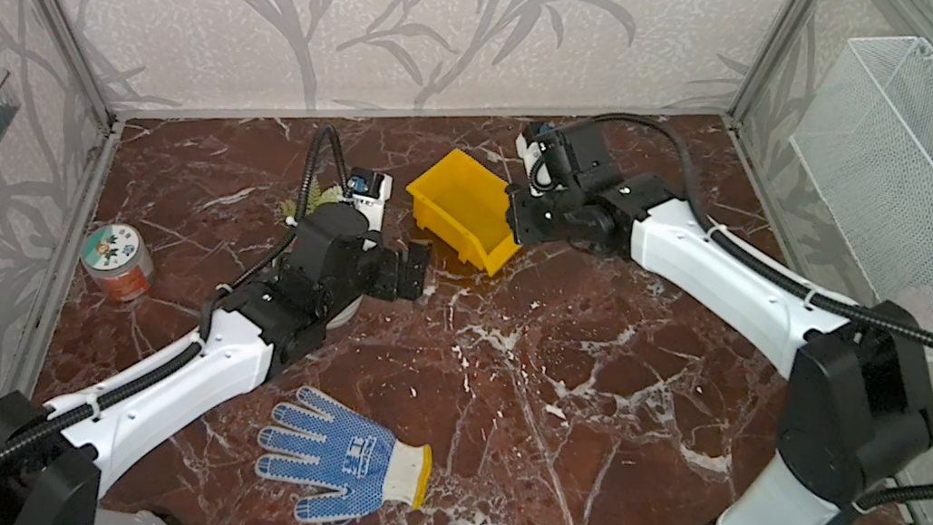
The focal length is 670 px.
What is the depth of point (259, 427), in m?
0.873
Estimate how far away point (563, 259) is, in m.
1.044
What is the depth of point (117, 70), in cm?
119.6
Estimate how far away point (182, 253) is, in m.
1.051
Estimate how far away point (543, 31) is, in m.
1.150
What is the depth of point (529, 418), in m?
0.884
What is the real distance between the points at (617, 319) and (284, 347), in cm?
57.4
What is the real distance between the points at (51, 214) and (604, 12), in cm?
98.5
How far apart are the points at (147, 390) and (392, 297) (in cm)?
31.4
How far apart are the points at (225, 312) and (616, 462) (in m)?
0.559
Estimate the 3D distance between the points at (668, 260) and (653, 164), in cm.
62.2
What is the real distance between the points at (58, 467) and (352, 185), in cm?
37.7
